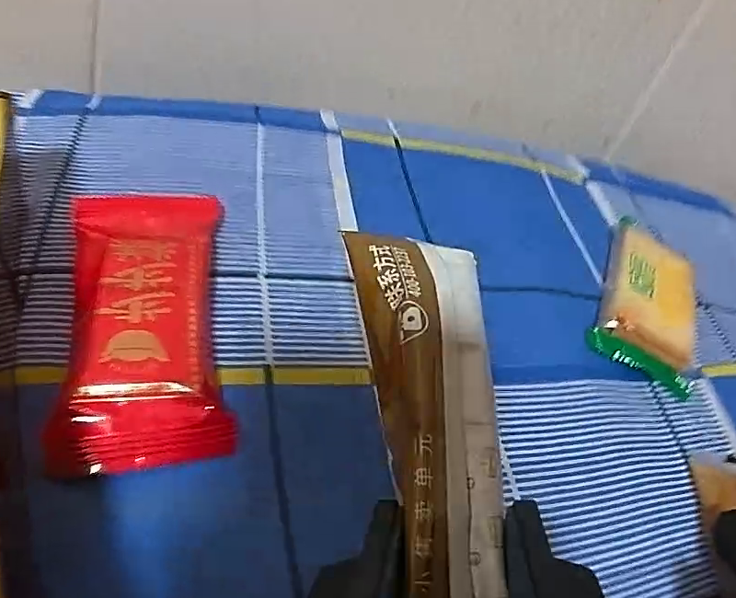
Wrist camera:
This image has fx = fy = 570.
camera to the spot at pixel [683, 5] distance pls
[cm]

32.9 centimeters from the camera.

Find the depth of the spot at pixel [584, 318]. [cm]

25.7 centimeters or so.

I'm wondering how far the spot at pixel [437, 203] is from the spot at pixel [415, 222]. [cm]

Somewhere around 2.3 centimeters.

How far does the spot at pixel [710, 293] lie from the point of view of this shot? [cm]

Somewhere near 31.2 centimeters.

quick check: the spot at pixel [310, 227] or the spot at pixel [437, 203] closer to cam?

The spot at pixel [310, 227] sits closer.

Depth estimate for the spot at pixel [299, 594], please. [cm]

Estimated at 14.3 centimeters.

